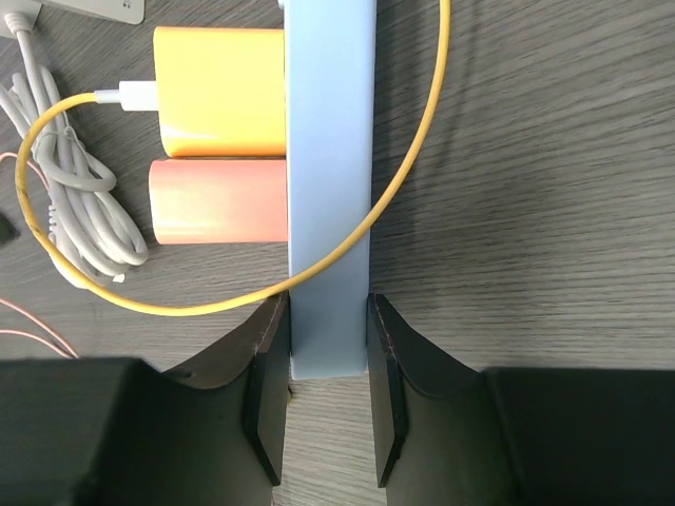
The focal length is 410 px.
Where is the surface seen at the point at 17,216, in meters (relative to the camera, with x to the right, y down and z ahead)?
(-0.288, -0.032, 0.366)

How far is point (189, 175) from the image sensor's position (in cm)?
13.5

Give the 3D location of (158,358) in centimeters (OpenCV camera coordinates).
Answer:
(-12.2, 7.2, 27.9)

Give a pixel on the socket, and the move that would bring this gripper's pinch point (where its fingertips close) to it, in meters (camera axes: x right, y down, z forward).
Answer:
(329,158), offset (0.000, -0.046, -0.024)

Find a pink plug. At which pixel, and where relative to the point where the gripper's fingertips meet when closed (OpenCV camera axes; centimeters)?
(216, 200), offset (-3.7, -3.5, -1.4)

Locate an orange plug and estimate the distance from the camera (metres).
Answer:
(219, 90), 0.134 metres

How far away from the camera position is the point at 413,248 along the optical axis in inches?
6.33

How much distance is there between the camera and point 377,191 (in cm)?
16.5

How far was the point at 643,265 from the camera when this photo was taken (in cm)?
12.1

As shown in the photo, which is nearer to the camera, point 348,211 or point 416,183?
point 348,211

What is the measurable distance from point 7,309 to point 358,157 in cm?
46.5

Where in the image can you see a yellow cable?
(396, 185)

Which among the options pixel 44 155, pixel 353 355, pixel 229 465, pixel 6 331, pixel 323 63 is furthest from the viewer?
pixel 6 331

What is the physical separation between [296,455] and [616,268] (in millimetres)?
178

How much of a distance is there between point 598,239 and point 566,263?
1.2 centimetres

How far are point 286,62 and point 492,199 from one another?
8.0 centimetres

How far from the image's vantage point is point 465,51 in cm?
13.7

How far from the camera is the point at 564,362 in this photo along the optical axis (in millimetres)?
138

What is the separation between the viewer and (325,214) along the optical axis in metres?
0.129

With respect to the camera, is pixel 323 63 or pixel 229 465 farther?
pixel 323 63

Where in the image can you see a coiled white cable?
(74, 211)

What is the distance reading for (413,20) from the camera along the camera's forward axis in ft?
0.474
